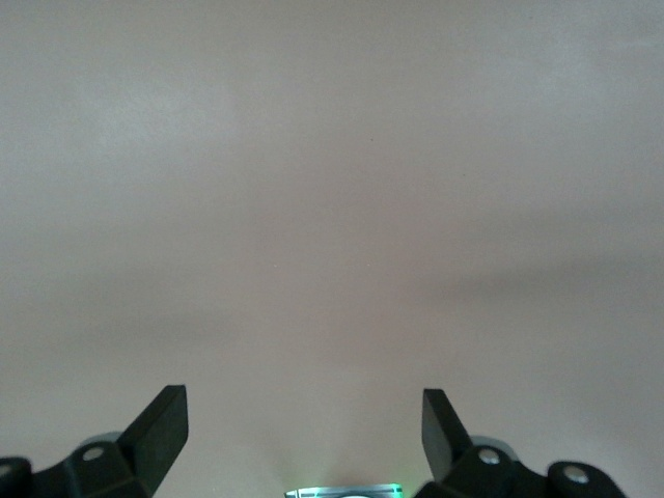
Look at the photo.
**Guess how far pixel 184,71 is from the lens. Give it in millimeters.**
515 millimetres

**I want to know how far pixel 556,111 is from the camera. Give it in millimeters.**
504 millimetres

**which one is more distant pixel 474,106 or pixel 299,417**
Pixel 299,417

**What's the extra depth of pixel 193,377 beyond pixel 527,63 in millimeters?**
137 millimetres

